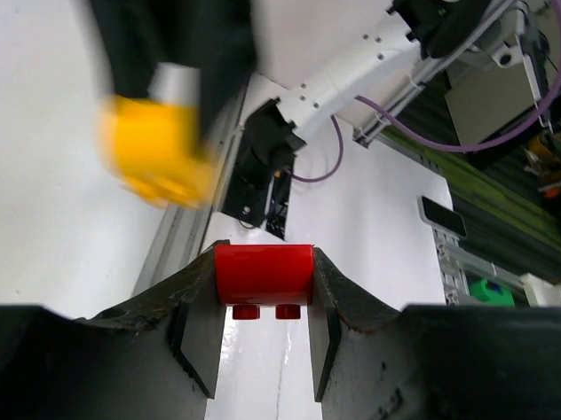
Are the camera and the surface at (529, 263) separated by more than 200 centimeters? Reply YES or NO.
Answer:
YES
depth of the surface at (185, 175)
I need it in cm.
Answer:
14.9
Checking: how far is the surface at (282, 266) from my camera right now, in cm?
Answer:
11.6
